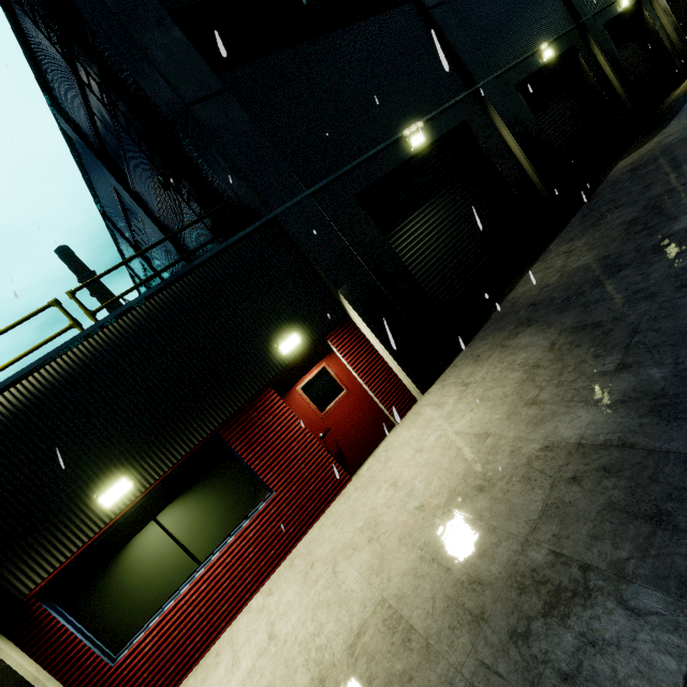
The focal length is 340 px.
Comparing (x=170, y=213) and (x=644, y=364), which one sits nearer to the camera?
(x=644, y=364)

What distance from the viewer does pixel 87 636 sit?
4.90 meters

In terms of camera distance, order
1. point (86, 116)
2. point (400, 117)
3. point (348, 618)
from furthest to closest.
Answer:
point (86, 116)
point (400, 117)
point (348, 618)

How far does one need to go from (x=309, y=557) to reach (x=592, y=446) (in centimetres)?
433

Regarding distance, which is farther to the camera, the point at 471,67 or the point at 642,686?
the point at 471,67

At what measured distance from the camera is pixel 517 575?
3.09m

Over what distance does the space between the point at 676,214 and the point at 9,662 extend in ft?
41.4

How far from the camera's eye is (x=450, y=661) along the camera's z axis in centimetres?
290

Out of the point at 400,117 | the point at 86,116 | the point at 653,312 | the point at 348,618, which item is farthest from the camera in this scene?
the point at 86,116

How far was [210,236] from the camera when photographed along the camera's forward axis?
35.0ft

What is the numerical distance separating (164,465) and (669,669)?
5.99 m

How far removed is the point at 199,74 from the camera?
670 centimetres

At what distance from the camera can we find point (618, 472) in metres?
3.24

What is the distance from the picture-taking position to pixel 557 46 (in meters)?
12.7

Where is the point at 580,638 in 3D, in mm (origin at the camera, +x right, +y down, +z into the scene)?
(1693, 2108, 2457)

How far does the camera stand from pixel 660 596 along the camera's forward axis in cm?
235

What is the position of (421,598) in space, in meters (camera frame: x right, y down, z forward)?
(0.81, 2.64, 3.56)

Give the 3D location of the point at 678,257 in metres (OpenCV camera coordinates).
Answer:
(5.25, -1.35, 5.37)

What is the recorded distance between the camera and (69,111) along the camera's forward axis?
12.3 m

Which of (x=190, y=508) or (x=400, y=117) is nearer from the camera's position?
(x=190, y=508)

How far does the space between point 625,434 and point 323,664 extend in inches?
158

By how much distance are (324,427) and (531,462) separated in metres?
3.84

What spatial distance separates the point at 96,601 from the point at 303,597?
310cm
